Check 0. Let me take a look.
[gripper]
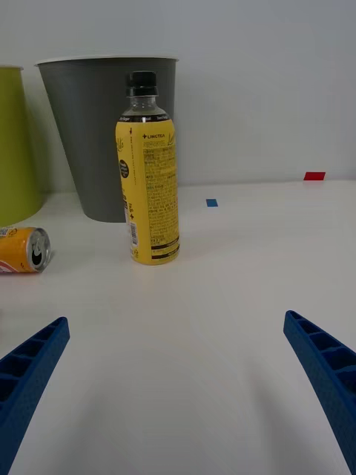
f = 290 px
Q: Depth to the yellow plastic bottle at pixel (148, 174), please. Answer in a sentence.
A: The range from the camera to the yellow plastic bottle at pixel (148, 174) is 30.1 cm.
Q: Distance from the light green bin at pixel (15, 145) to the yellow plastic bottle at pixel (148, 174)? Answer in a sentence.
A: The segment joining the yellow plastic bottle at pixel (148, 174) and the light green bin at pixel (15, 145) has a length of 28.3 cm.
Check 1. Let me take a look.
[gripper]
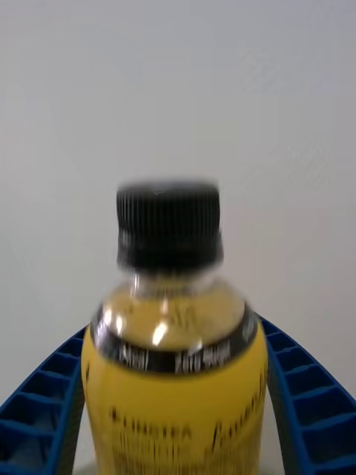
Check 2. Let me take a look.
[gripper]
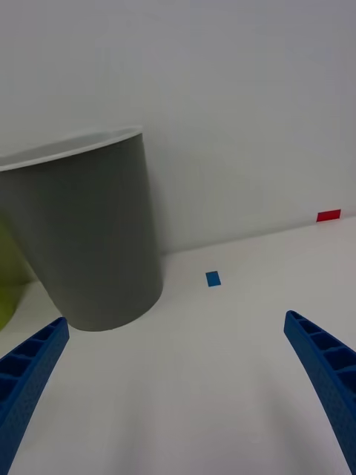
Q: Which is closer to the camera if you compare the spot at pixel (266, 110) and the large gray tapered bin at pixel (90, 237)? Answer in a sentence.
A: Depth-wise, of the spot at pixel (266, 110) and the large gray tapered bin at pixel (90, 237), the nearer is the large gray tapered bin at pixel (90, 237).
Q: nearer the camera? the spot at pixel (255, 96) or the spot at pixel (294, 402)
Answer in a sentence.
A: Of the spot at pixel (255, 96) and the spot at pixel (294, 402), the shallower in depth is the spot at pixel (294, 402).
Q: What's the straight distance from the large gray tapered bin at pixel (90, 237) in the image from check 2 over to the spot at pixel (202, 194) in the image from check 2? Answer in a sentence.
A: The vector from the large gray tapered bin at pixel (90, 237) in the image from check 2 to the spot at pixel (202, 194) in the image from check 2 has a length of 24.0 cm.
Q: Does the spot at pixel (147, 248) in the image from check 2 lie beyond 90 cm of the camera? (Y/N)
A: N
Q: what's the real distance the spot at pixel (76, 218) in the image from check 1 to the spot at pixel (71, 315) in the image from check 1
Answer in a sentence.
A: A string stretched from the spot at pixel (76, 218) in the image from check 1 to the spot at pixel (71, 315) in the image from check 1 would measure 9.4 cm.
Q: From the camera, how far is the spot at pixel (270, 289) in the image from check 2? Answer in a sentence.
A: Measured from the camera, the spot at pixel (270, 289) in the image from check 2 is 40.0 cm away.
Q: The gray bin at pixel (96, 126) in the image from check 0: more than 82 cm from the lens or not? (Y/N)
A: N
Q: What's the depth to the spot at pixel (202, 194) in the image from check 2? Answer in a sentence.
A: The spot at pixel (202, 194) in the image from check 2 has a depth from the camera of 49.7 cm.
